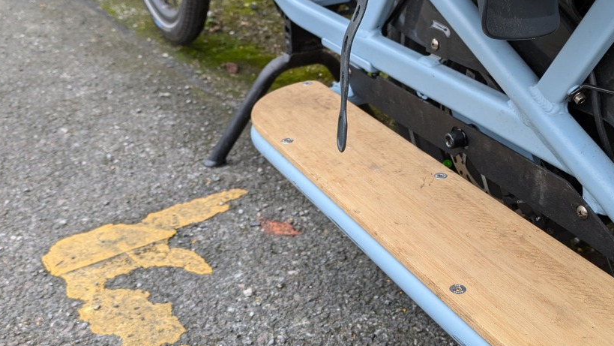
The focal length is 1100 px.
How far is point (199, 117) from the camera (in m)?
1.60
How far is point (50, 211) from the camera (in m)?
1.36
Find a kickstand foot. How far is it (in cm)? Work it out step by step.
Location: (265, 81)
Edges: (202, 163), (315, 37)
Apparent size = √((315 - 202)² + (163 - 37)²) = 169 px
Real size ≈ 21.8 cm
Depth = focal length × real size / apparent size = 1100 × 21.8 / 169 = 141.9 cm
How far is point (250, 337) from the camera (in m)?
1.14
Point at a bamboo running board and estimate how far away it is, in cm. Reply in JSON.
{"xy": [484, 254], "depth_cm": 95.6}
